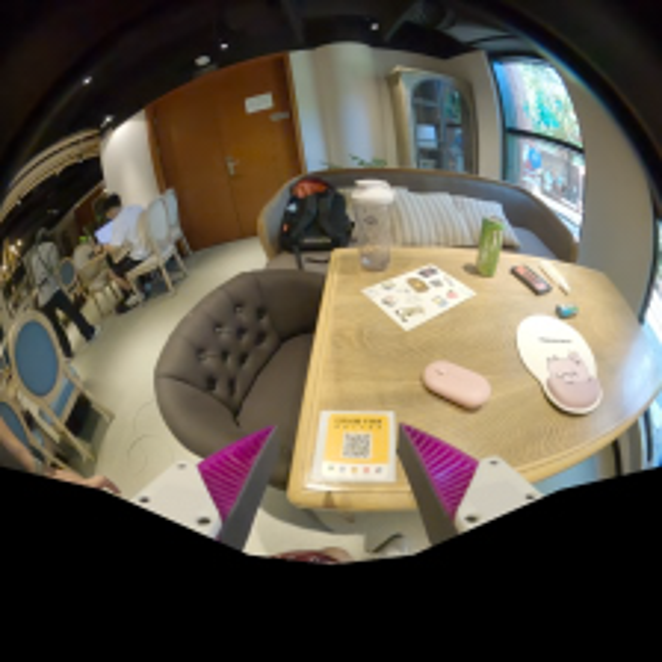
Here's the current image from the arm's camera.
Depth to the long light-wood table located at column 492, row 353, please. 38.3 centimetres
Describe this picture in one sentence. A gripper with two purple-ridged jaws faces a wooden table holding small items in a café-like room, with a tufted armchair, a sofa with a backpack on it, and people seated in the background.
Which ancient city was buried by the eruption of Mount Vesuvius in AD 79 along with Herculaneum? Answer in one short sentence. The city was Pompeii.
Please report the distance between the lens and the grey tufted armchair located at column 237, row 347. 71.7 centimetres
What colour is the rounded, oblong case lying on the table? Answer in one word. Pink
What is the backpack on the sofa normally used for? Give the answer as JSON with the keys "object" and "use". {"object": "backpack", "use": "carrying belongings on the back"}
